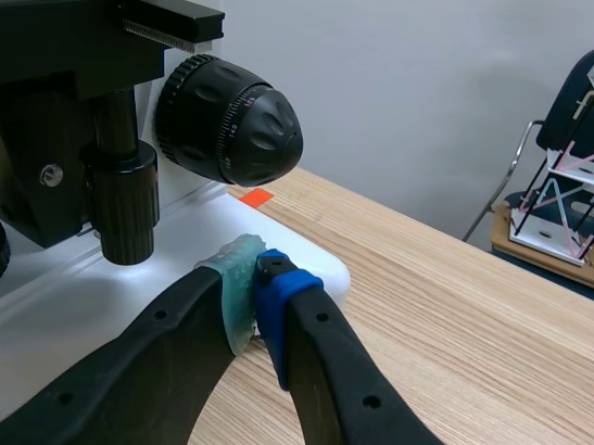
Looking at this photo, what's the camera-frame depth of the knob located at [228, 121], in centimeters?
approx. 18.7cm
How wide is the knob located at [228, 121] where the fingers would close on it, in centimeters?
approx. 7.0cm
